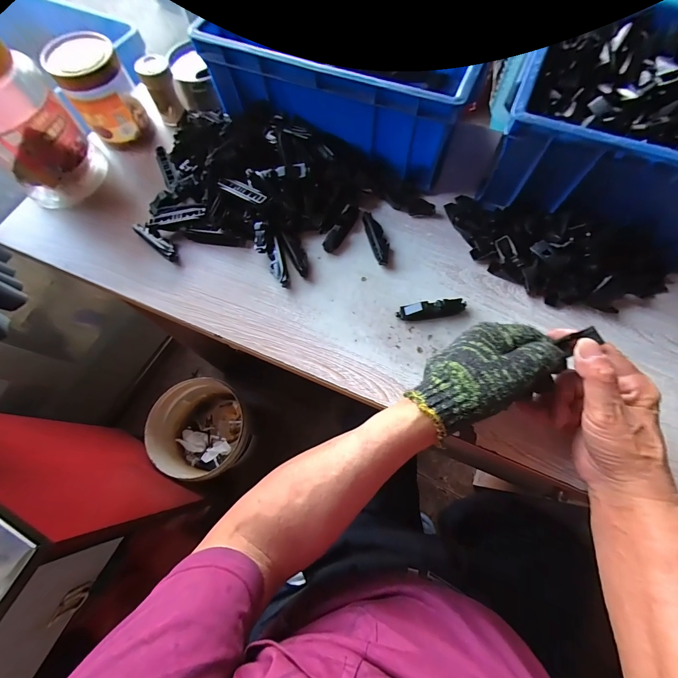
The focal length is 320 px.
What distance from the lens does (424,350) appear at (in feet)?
1.207

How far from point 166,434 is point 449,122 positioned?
3.129 feet

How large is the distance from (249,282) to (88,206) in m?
0.280

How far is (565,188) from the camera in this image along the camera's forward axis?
0.361 m

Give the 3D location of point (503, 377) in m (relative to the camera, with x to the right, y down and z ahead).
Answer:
(0.132, 0.031, 0.256)

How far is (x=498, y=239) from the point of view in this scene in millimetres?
393

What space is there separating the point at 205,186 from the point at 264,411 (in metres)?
0.968

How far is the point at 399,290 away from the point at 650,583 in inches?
12.80

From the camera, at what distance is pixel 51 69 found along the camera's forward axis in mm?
391

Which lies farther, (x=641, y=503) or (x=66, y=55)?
(x=66, y=55)

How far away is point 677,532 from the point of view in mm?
228

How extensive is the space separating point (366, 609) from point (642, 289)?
464mm

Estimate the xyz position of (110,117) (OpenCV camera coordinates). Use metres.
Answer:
(-0.320, -0.310, 0.446)

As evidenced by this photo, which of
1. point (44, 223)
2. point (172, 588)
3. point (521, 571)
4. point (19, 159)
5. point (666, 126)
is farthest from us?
point (521, 571)

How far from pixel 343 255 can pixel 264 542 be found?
0.327 meters

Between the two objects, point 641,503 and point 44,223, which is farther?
point 44,223

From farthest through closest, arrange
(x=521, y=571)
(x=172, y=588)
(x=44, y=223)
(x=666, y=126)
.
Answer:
(x=521, y=571), (x=44, y=223), (x=666, y=126), (x=172, y=588)

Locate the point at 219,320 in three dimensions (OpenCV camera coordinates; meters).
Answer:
(-0.146, -0.022, 0.388)

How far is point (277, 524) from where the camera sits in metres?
0.279

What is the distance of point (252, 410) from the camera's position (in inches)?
48.71

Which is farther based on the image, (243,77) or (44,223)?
(44,223)

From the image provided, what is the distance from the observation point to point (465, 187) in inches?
17.44

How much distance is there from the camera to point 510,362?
0.852ft
